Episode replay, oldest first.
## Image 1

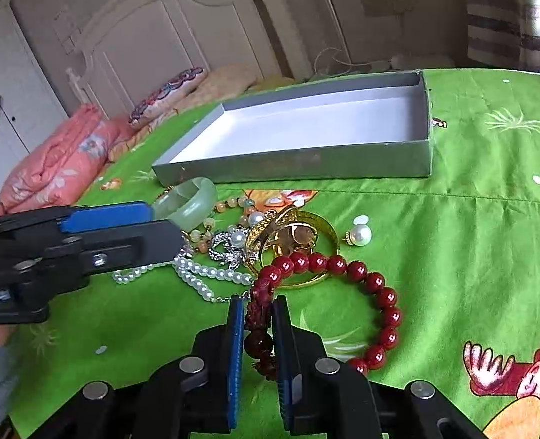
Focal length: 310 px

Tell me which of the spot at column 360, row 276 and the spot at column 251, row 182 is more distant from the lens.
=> The more distant is the spot at column 251, row 182.
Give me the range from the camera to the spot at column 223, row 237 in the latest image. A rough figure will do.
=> I'd estimate 230 mm.
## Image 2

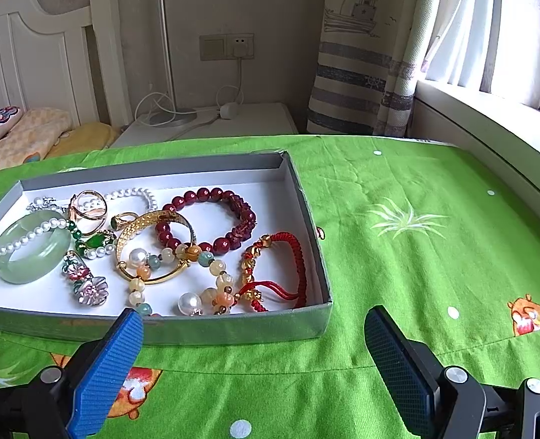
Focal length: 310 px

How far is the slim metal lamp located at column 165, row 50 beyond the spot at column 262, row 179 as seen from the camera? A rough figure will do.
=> Something like 505 mm.
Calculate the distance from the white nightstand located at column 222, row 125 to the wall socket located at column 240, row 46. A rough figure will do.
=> My estimate is 307 mm.
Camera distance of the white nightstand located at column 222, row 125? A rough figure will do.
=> It's roughly 815 mm from the lens.
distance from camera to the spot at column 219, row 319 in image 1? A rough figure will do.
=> 180 mm from the camera.
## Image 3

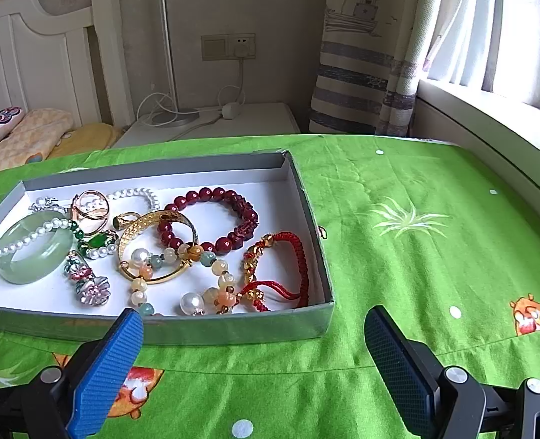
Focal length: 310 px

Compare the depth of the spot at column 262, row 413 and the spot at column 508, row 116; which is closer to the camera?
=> The spot at column 262, row 413 is closer.
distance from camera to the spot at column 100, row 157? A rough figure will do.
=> 339 mm, roughly.
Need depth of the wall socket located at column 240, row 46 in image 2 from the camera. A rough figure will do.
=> Estimated at 877 mm.
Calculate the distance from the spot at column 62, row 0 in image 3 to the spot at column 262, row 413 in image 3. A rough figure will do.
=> Looks like 1230 mm.
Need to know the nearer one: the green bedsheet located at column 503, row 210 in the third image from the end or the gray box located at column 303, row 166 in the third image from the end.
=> the green bedsheet
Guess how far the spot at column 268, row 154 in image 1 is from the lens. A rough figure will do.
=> About 253 mm.
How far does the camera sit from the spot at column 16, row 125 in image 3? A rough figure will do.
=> Maybe 729 mm.
